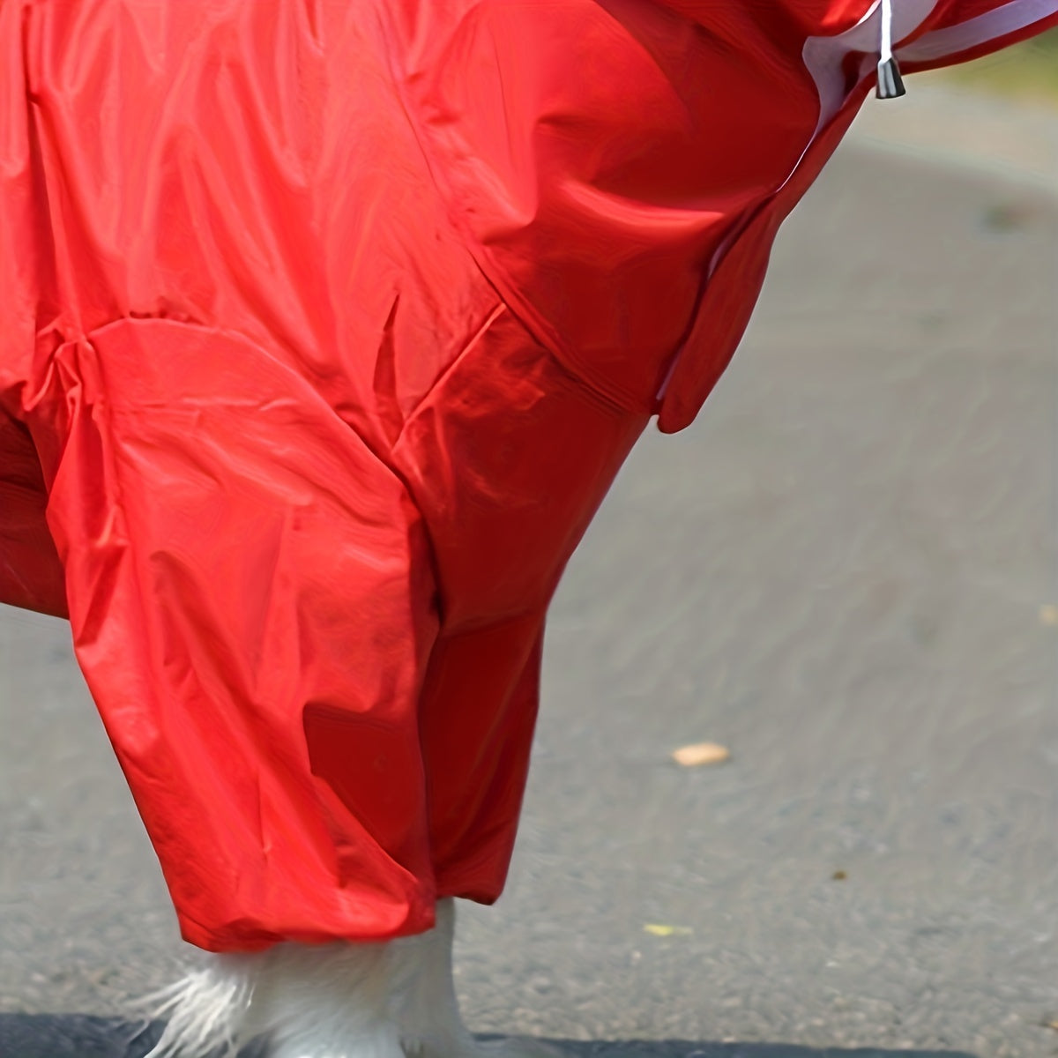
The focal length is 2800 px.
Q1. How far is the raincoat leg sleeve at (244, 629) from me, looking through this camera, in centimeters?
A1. About 103.6 centimeters

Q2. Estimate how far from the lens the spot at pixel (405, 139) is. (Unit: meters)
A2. About 1.017 meters

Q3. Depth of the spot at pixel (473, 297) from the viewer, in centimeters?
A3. About 101.9 centimeters

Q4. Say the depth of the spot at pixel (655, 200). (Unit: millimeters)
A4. About 1031 millimeters

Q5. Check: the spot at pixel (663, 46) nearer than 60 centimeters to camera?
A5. No

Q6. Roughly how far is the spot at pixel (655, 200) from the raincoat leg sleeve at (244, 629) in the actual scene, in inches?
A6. About 8.6 inches

